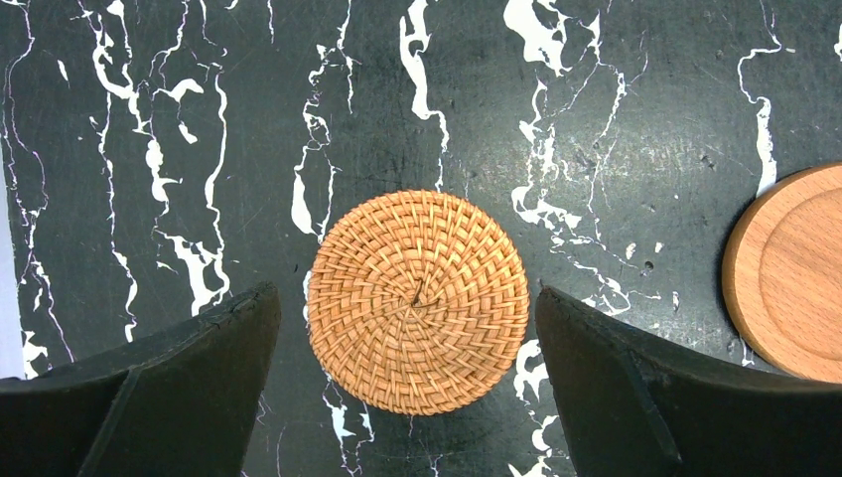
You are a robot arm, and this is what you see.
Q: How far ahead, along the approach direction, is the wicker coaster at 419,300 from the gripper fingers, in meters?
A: 0.017 m
